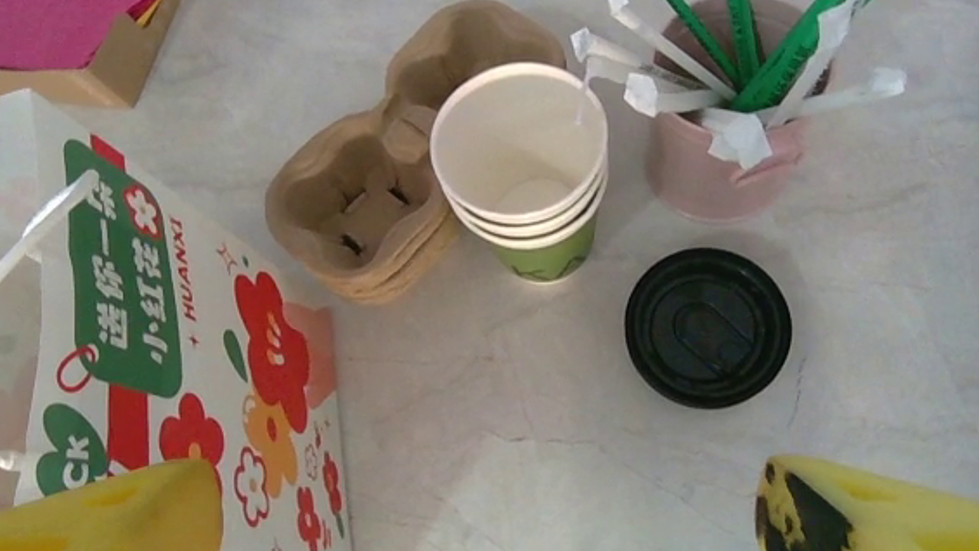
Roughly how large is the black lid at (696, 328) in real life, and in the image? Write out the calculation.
Actual span ≈ 8.9 cm
Opposite edges: (626, 328), (790, 328)
Span in the image = 790 - 626 = 164 px
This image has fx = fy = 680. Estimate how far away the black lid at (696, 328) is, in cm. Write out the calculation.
Distance from the camera = focal length * actual span / span in the image = 680 * 8.9 / 164 = 36.9 cm
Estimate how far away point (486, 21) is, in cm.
45.6
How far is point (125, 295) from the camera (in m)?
0.245
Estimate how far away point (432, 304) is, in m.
0.468
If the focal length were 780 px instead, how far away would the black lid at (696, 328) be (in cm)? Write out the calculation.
Distance from the camera = focal length * actual span / span in the image = 780 * 8.9 / 164 = 42.3 cm
